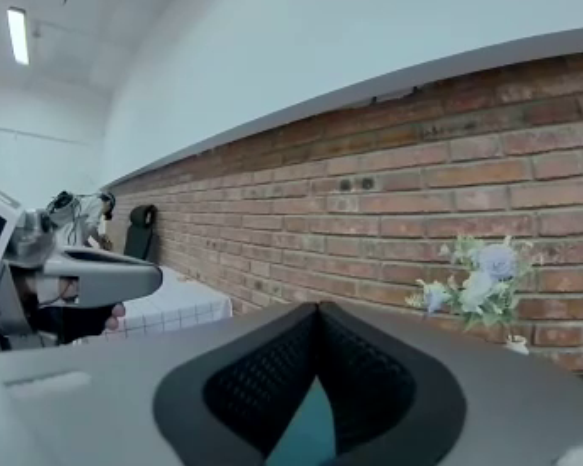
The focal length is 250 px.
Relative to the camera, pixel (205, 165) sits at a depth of 124 cm.
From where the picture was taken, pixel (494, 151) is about 42 cm away.
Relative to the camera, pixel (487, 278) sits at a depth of 32 cm.
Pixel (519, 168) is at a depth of 39 cm.
